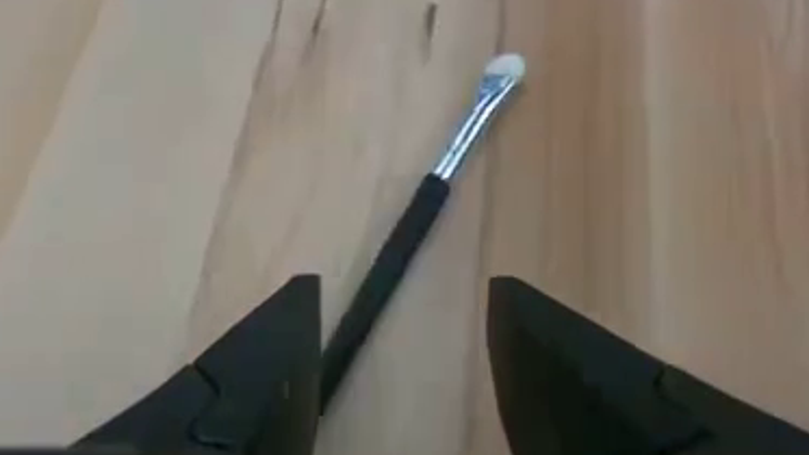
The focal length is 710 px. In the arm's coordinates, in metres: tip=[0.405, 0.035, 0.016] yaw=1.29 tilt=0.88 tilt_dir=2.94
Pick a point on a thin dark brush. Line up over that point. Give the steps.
Thin dark brush: at (417, 219)
Going straight down, the gripper lands at: (413, 365)
Gap right in the picture ≈ 0.002 m
Gap up in the picture ≈ 0.030 m
Picture right, in the arm's axes = (cos(yaw), sin(yaw)) = (cos(1.29), sin(1.29)) = (0.277, 0.961)
Picture up, in the arm's axes = (-sin(yaw), cos(yaw)) = (-0.961, 0.277)
Move = gap right * picture right + gap up * picture up = 0.002 * (0.277, 0.961) + 0.030 * (-0.961, 0.277) = (-0.028, 0.010) m
Goal = tip + move = (0.405, 0.035) + (-0.028, 0.010) = (0.377, 0.045) m
Length of the move = sqrt((-0.028)^2 + 0.010^2) = 0.030 m
Already lined up (within 0.02 m)? 0.030 >= 0.02, so no
